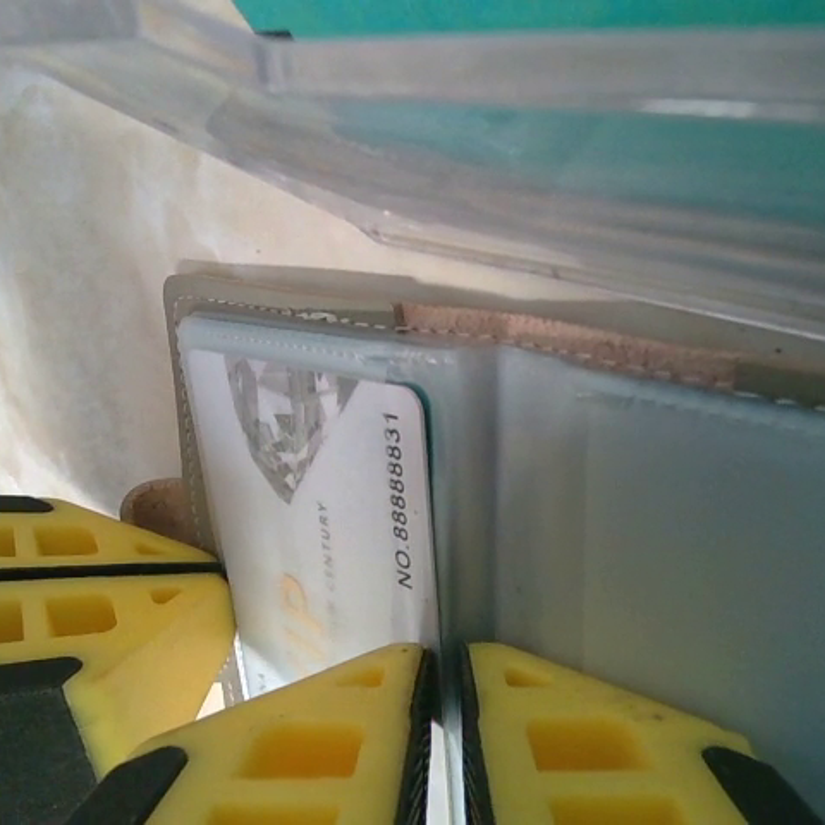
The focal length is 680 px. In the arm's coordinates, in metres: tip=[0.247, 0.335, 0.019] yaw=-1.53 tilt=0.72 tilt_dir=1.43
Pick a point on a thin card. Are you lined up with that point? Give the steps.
Thin card: pixel (313, 456)
Spot straight below the gripper: (446, 675)
Error right in the picture ~ -0.022 m
Error up in the picture ~ 0.028 m
Picture right, in the arm's axes = (cos(yaw), sin(yaw)) = (cos(-1.53), sin(-1.53)) = (0.041, -0.999)
Picture up, in the arm's axes = (-sin(yaw), cos(yaw)) = (0.999, 0.041)
Move = error right * picture right + error up * picture up = -0.022 * (0.041, -0.999) + 0.028 * (0.999, 0.041) = (0.027, 0.023) m
Target = tip + move = (0.247, 0.335) + (0.027, 0.023) = (0.274, 0.358) m
Length of the move = sqrt(0.027**2 + 0.023**2) = 0.035 m
Lined up (within 0.02 m)? 0.035 >= 0.02, so no
